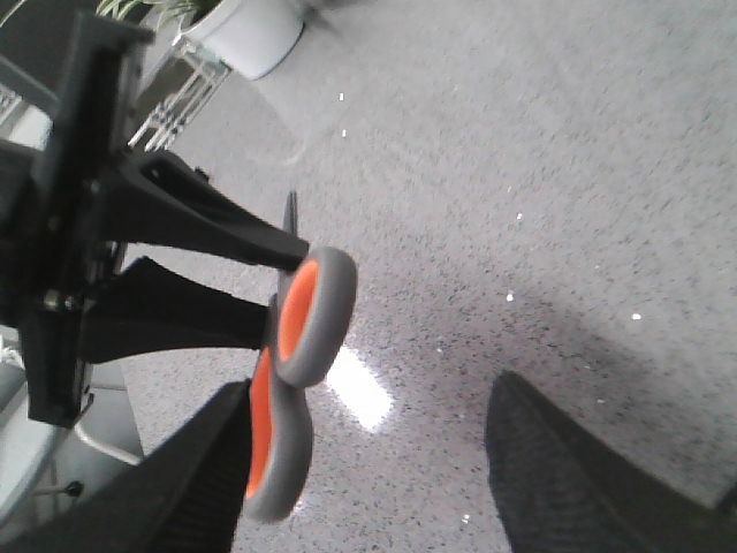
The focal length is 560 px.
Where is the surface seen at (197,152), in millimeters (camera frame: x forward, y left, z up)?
(946, 293, 187)

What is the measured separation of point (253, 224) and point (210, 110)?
0.870 metres

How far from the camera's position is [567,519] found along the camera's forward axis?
7.8cm

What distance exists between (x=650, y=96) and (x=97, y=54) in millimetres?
368

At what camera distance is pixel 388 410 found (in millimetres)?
401

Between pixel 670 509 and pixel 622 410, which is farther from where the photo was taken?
pixel 622 410

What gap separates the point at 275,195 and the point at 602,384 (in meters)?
0.468

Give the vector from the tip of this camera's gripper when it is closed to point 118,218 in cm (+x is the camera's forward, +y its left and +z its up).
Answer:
(7.6, 8.7, 4.7)

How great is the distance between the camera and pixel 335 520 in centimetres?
37.9

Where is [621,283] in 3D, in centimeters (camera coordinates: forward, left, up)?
(34.2, -15.0, -1.2)

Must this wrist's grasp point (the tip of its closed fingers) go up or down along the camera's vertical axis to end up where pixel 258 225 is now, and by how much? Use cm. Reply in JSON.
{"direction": "up", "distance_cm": 4.8}

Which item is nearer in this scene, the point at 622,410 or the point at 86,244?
the point at 86,244

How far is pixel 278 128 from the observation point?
2.575ft

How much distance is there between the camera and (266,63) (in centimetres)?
90.6

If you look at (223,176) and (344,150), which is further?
(223,176)

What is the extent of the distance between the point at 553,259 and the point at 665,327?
0.088 m

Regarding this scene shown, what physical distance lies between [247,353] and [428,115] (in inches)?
11.63

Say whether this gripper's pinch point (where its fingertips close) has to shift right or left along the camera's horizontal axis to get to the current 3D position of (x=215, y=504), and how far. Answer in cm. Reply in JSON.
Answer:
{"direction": "left", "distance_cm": 2.6}

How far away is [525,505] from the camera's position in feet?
0.315

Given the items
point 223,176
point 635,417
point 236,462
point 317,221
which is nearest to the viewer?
point 236,462

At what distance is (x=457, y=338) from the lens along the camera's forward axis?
396mm

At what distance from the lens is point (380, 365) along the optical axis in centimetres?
42.8

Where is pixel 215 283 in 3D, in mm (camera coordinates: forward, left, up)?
(659, 183, -23)

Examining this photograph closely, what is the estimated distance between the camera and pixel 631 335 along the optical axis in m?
0.321

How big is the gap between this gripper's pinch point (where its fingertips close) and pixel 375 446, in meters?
0.289

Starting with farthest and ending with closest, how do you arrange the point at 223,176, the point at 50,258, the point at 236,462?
the point at 223,176 → the point at 50,258 → the point at 236,462

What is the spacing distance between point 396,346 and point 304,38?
65.7 cm
